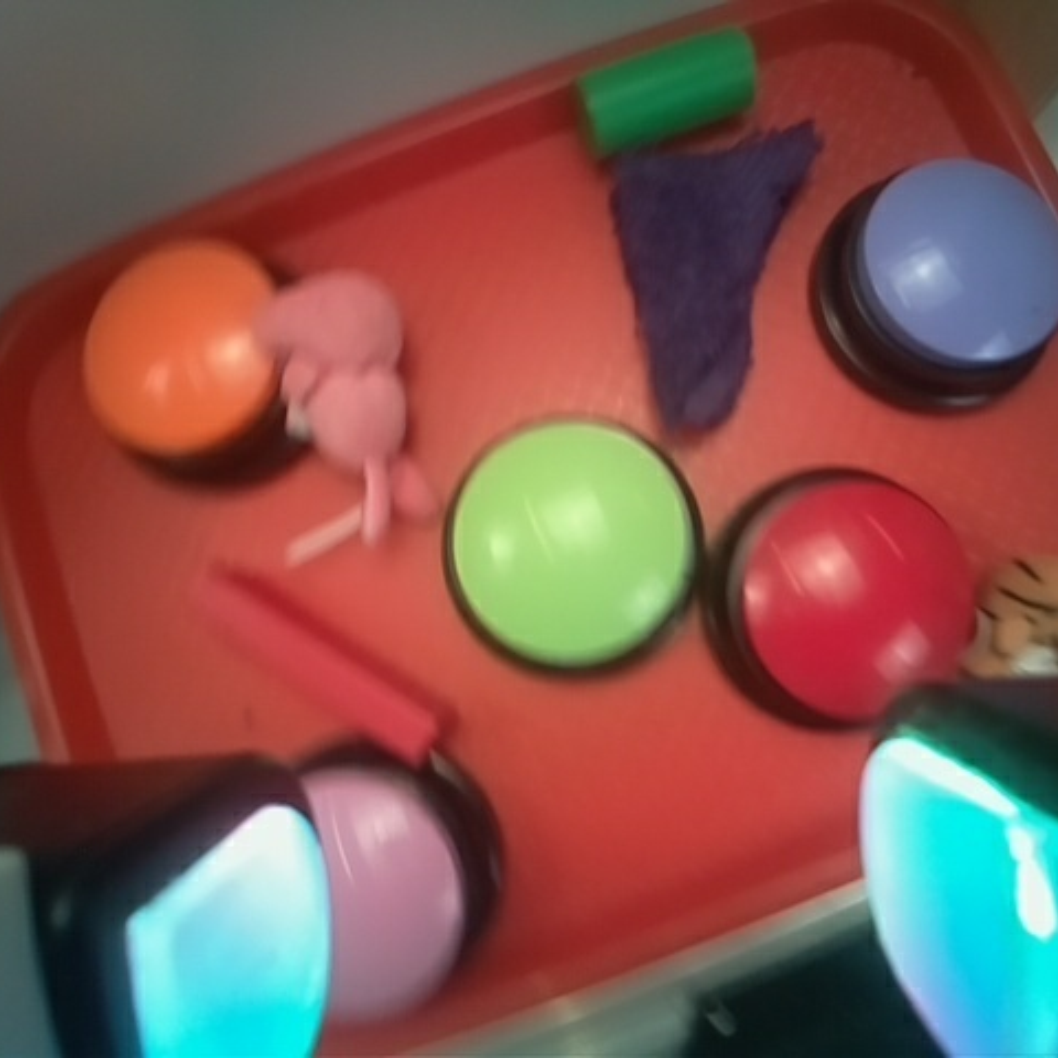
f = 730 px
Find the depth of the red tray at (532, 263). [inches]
10.6 inches

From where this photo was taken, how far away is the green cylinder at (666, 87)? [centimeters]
24.9 centimeters

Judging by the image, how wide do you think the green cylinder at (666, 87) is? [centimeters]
3.0 centimeters

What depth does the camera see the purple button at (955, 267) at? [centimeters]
22.9 centimeters

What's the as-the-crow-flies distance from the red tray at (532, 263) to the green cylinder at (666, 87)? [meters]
0.077 meters

